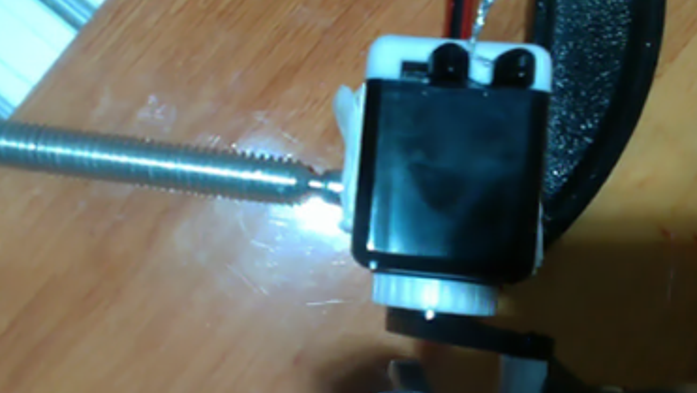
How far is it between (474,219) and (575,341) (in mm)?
103

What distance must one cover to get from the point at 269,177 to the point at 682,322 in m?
0.143

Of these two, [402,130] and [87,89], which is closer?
[402,130]

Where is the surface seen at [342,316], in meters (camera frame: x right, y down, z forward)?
(-0.002, 0.040, 0.285)

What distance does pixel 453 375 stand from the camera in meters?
0.283

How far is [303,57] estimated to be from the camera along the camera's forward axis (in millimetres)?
290

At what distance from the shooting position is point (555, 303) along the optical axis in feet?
0.931

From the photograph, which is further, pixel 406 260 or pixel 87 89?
pixel 87 89

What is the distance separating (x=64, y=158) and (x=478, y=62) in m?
0.140

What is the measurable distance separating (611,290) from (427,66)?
126 millimetres

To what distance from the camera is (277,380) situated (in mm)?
285

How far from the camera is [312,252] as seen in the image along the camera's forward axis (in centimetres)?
28.7

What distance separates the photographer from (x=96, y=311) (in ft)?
0.943

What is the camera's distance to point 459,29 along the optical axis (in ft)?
0.742

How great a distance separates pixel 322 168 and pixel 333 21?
1.99 inches

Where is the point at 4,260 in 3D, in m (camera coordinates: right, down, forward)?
(-0.118, 0.022, 0.289)

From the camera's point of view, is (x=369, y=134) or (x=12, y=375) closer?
(x=369, y=134)

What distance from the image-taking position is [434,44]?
20.1 cm

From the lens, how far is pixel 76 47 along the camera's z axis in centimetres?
29.1

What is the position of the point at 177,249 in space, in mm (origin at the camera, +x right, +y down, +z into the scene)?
(-58, 18, 288)

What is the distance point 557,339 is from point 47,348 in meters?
0.171
